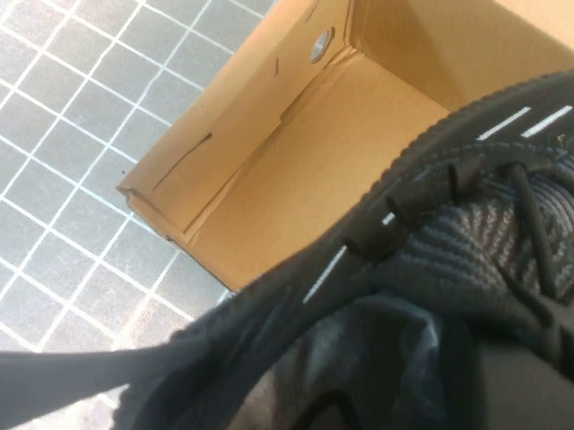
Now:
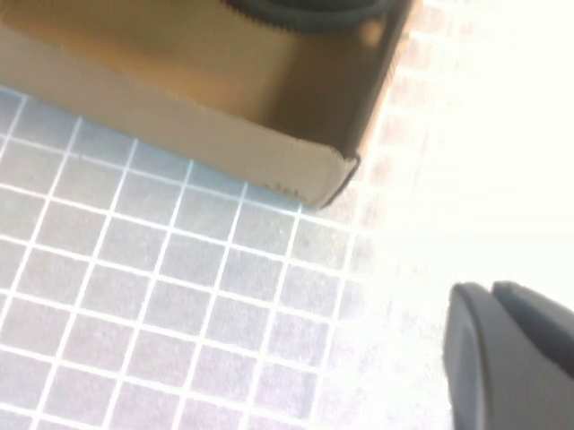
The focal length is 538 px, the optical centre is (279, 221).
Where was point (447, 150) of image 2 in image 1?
out of view
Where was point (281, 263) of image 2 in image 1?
out of view
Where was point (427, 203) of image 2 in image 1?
out of view
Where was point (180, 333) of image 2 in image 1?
out of view
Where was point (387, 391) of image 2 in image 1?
out of view
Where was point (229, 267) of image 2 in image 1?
out of view
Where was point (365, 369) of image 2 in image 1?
out of view
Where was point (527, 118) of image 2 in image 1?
out of view
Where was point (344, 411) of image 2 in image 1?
out of view
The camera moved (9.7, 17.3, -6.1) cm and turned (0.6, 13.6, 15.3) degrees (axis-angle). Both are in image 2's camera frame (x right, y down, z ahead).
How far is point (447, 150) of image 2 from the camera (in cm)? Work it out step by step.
Same point in image 1: out of view, so can't triangulate
Depth by eye: about 46.8 cm
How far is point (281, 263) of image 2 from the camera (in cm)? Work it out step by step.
Same point in image 1: out of view, so can't triangulate
Depth by eye: about 42.9 cm
